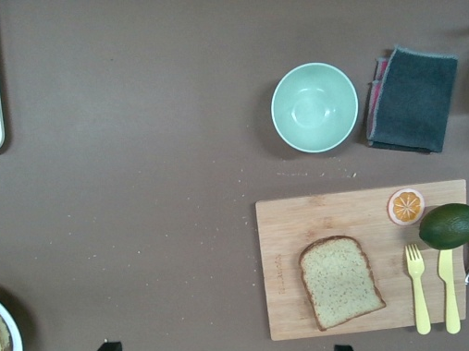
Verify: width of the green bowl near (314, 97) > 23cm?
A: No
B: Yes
A

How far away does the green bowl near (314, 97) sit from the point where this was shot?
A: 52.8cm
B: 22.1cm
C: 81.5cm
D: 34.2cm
A

